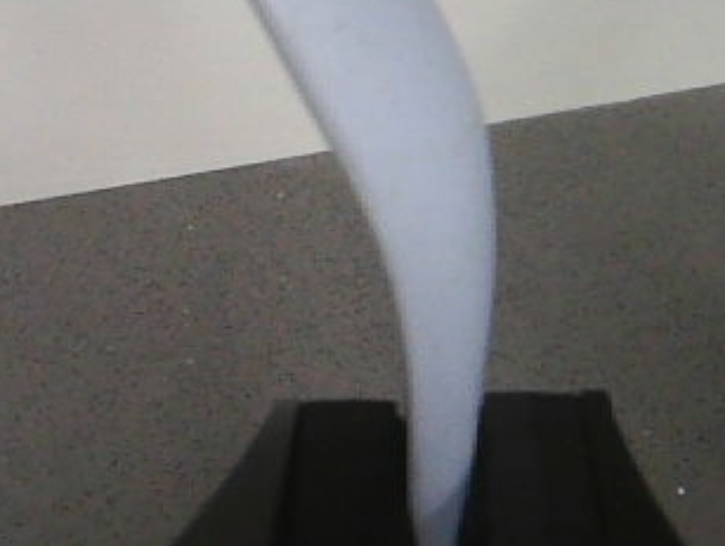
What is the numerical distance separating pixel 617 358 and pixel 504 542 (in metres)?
0.487

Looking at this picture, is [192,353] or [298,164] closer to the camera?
[192,353]

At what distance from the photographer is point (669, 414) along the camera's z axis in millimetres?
531

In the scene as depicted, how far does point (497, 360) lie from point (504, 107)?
0.214 meters

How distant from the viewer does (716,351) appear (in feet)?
1.838

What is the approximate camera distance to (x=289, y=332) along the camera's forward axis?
0.587m

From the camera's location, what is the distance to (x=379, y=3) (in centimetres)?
9.4

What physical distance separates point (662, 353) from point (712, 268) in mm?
72

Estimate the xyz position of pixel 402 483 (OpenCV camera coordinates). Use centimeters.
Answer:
(0.3, 1.8, 9.9)

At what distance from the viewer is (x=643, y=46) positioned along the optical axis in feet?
2.337

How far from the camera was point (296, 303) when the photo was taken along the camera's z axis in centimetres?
60.2

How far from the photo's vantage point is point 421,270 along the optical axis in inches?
3.57

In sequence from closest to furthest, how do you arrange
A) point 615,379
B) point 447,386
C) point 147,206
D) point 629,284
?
point 447,386
point 615,379
point 629,284
point 147,206

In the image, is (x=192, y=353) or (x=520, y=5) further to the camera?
(x=520, y=5)

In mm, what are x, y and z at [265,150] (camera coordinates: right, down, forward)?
(-57, -73, 696)

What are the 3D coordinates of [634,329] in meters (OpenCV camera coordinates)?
(0.135, 0.029, 0.576)

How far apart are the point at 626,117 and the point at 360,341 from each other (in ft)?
0.836

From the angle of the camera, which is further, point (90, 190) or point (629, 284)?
point (90, 190)

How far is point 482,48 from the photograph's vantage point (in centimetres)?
68.4

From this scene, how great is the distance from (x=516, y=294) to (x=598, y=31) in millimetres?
199

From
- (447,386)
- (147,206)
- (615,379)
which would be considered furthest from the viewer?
(147,206)

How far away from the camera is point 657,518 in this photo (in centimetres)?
9.1

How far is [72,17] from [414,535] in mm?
567
